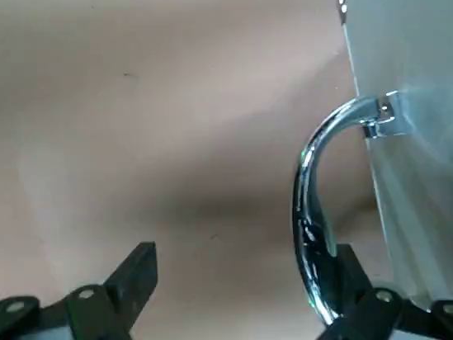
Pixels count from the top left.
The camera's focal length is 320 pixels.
If you want to line up with the metal handle at (x=315, y=247), is it a left or a right move?
[A] left
[B] right
Answer: [B] right
In the wrist cam view, is the metal handle at (x=315, y=247) up or down from where the gripper points, and by how much? Use centimetres.
Answer: Up: 0.4 cm
